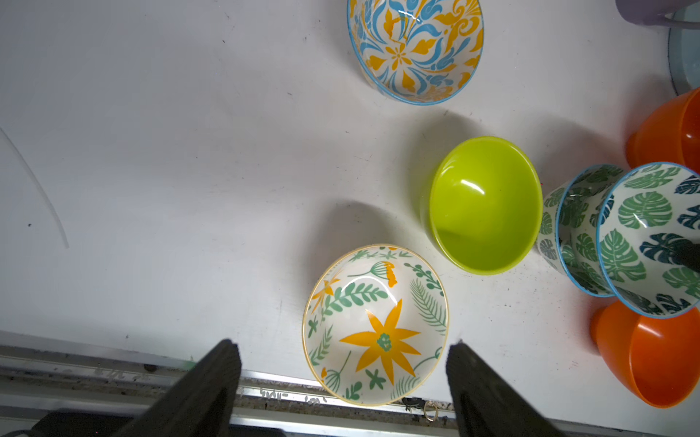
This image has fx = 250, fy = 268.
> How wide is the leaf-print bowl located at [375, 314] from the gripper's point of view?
12.0 centimetres
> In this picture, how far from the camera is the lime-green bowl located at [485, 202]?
24.9 centimetres
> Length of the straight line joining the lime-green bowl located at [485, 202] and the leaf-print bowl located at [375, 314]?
15.2 centimetres
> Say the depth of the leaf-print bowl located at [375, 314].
23.8 centimetres
